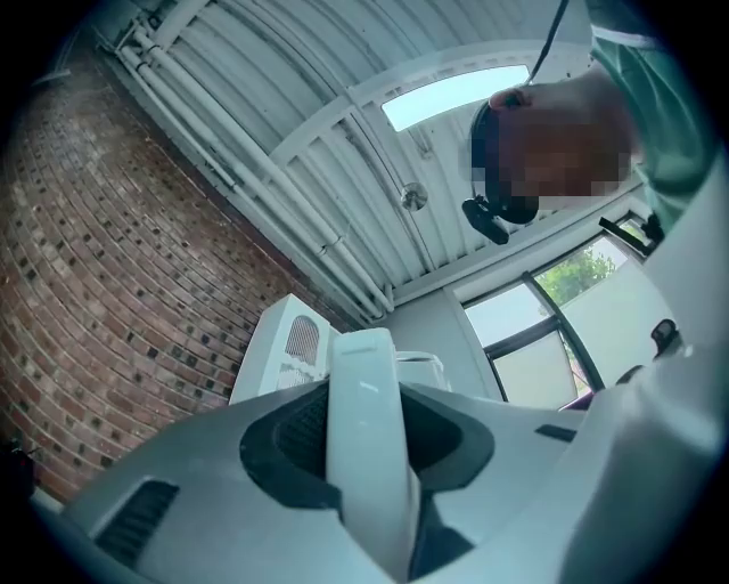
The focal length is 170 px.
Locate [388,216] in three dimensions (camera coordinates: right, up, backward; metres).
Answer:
(0.240, 0.770, -1.604)

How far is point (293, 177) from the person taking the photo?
1.30m

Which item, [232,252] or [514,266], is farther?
[514,266]

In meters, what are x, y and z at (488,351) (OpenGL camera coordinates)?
(1.247, -0.587, -1.472)

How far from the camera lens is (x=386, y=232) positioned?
171.2 cm

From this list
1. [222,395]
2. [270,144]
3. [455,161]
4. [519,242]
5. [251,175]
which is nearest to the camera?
[222,395]

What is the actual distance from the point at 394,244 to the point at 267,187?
1332 mm

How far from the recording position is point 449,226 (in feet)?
5.48

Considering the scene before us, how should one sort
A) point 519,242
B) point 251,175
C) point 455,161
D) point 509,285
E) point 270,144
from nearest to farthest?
point 251,175 < point 270,144 < point 455,161 < point 519,242 < point 509,285

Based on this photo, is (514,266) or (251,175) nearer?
(251,175)

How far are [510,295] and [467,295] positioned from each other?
21.86 inches

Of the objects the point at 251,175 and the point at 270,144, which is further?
the point at 270,144

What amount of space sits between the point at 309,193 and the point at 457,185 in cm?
140.2

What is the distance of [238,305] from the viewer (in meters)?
0.86

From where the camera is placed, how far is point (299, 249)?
1.36m

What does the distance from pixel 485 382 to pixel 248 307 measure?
1.79 m

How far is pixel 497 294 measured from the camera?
179.6 centimetres

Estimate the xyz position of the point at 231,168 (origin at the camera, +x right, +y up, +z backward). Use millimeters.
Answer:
(-934, 885, -866)

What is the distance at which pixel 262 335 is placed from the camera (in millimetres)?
737

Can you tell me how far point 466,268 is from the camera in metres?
1.78

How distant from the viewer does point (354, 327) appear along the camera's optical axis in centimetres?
195.4

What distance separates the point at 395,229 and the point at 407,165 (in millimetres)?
625

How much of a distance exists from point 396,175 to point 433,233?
72.8 centimetres
